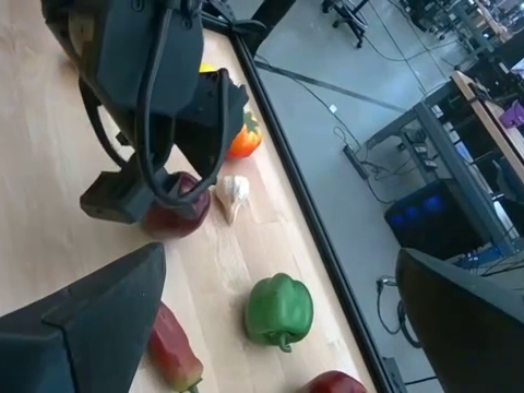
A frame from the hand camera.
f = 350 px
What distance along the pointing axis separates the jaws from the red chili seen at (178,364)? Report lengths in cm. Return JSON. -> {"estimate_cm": 16.4}
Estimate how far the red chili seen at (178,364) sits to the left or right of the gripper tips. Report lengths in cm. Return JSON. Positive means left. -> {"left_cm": 8.3}
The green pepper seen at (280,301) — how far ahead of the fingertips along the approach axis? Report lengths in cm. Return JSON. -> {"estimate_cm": 24.3}
